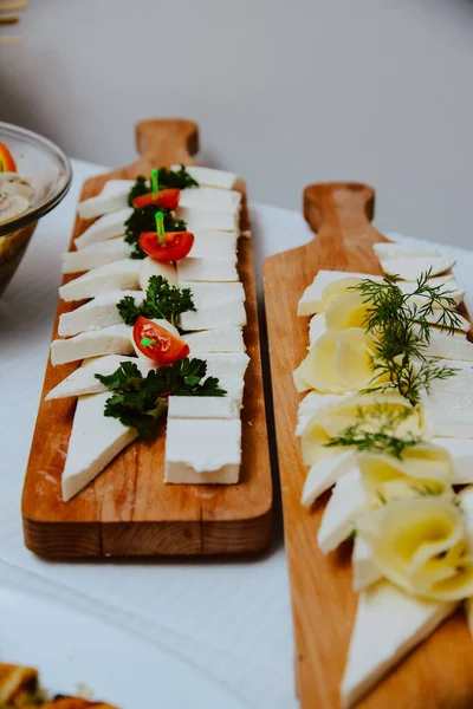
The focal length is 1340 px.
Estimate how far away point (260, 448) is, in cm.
84.0
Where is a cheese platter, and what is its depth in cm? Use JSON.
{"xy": [153, 368], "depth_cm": 87.7}
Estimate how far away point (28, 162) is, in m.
1.084
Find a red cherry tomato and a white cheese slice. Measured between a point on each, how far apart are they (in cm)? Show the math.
Red cherry tomato: at (159, 342), depth ≈ 88.2 cm
White cheese slice: at (92, 443), depth ≈ 82.0 cm
Difference in the image plane ≈ 7.3 cm
Depth difference = 88.2 − 82.0 = 6.2 cm
Straight-line distance = √(difference in the image plane² + depth difference²) = √(7.3² + 6.2²) = 9.6 cm
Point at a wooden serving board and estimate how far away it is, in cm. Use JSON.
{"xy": [138, 468], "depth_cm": 82.4}
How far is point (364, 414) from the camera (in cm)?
79.7
